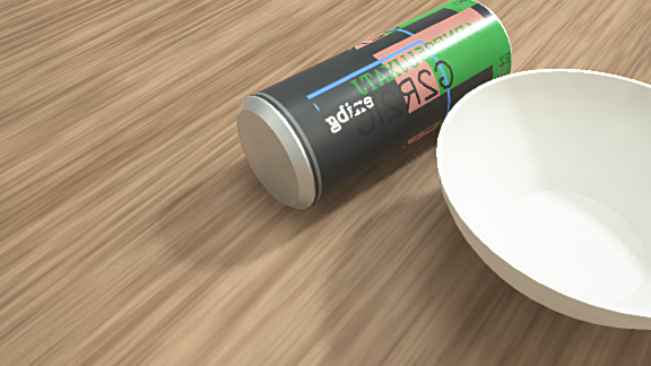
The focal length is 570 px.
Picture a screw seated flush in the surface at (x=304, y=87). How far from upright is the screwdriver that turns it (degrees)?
1

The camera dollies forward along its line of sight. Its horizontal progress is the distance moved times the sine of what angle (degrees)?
43

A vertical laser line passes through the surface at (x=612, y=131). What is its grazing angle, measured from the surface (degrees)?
35

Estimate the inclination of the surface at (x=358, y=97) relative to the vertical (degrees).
56

